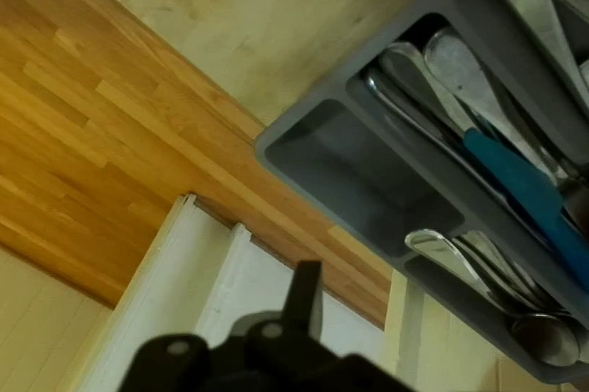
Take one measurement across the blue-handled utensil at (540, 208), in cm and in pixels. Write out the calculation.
Actual size ~ 2.3 cm
Endpoints: (530, 218), (559, 193)
Apparent size = sqrt((559 - 530)**2 + (218 - 193)**2) = 38 px
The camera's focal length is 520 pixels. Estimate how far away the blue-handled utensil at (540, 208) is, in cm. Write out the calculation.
Depth = focal length * actual size / apparent size = 520 * 2.3 / 38 = 31.5 cm
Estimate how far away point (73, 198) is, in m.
1.82
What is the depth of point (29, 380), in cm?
200.0
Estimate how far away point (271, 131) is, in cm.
27.4
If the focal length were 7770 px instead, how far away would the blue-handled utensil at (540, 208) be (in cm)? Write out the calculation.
Depth = focal length * actual size / apparent size = 7770 * 2.3 / 38 = 470.3 cm
